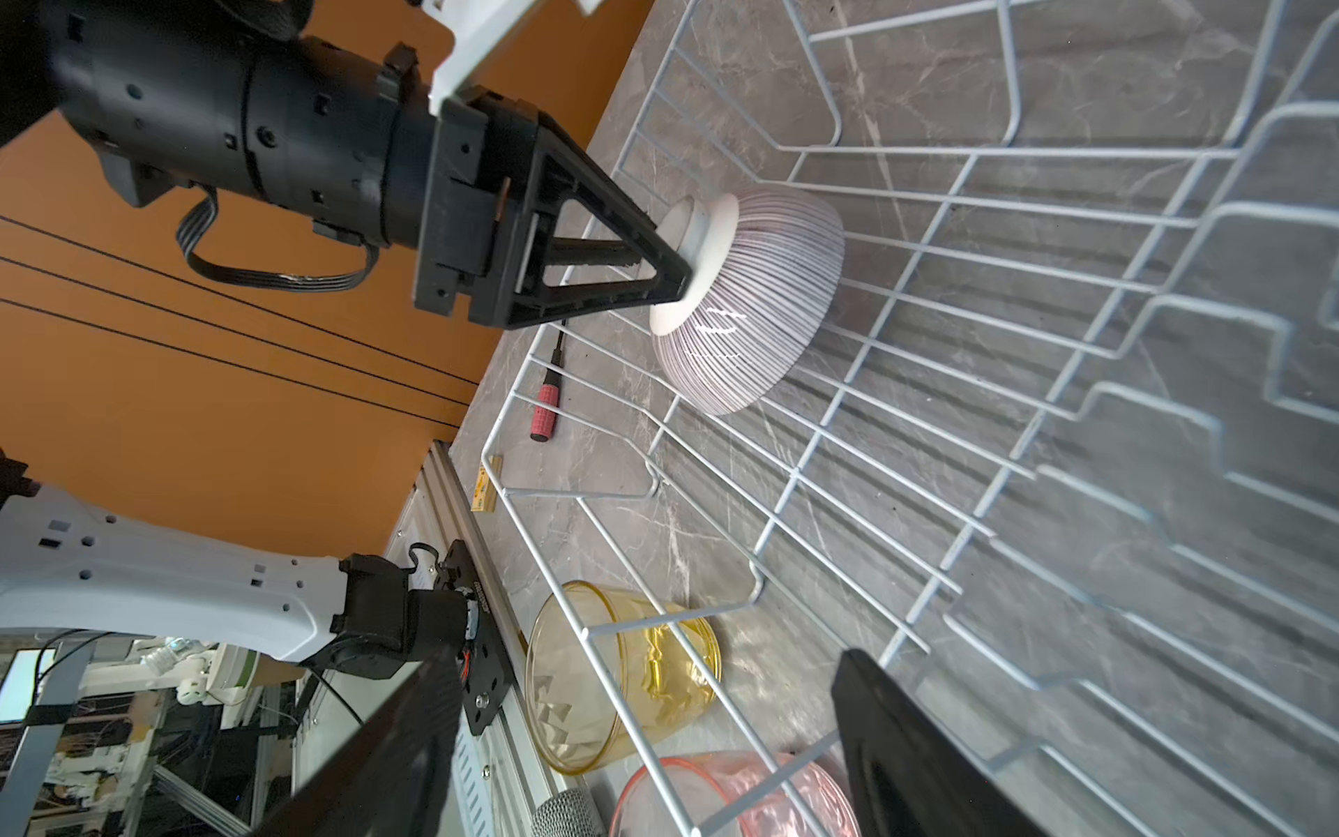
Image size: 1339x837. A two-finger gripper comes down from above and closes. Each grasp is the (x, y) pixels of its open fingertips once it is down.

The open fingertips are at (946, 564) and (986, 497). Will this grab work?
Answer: No

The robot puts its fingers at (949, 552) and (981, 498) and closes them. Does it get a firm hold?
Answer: No

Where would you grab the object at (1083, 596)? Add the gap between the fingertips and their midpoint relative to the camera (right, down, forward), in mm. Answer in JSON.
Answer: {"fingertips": [[1035, 609], [1075, 549]], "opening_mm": 27, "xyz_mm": [161, 65, 188]}

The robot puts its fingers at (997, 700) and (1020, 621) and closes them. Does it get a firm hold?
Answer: Yes

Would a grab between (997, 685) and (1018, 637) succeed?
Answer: Yes

